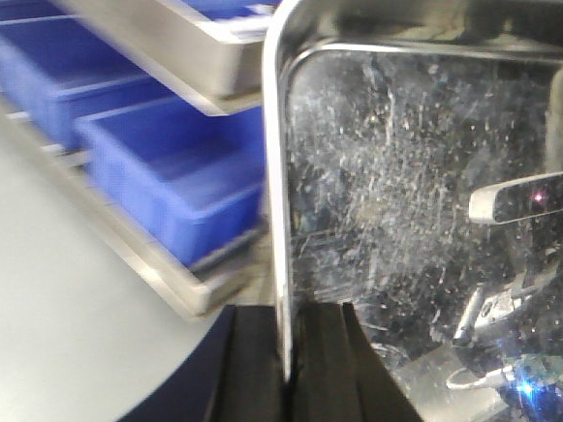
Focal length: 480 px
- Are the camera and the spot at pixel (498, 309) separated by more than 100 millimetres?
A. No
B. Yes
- B
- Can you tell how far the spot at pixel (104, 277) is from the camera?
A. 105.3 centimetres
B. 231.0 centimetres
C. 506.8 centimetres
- A
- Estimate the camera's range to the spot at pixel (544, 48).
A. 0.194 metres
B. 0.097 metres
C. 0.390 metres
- A
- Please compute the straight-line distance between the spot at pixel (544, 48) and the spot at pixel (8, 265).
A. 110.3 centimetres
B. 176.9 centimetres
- A
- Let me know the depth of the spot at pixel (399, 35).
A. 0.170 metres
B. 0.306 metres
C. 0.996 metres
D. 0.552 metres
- A
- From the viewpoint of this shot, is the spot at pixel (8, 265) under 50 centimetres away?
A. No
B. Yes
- A
